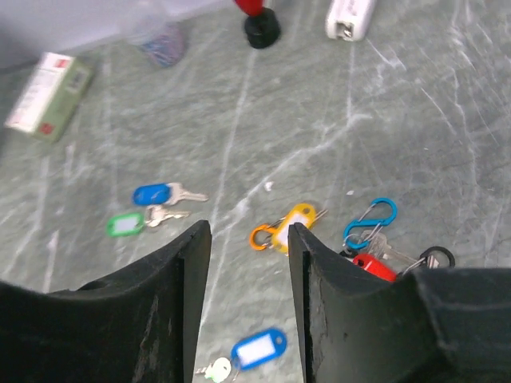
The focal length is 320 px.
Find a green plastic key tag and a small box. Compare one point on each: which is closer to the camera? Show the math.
Green plastic key tag: at (123, 225), depth ≈ 33.7 cm
Small box: at (59, 80), depth ≈ 39.4 cm
Depths: 33.7 < 39.4
Answer: green plastic key tag
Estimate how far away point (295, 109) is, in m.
0.324
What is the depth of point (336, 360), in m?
0.070
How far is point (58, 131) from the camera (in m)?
0.410
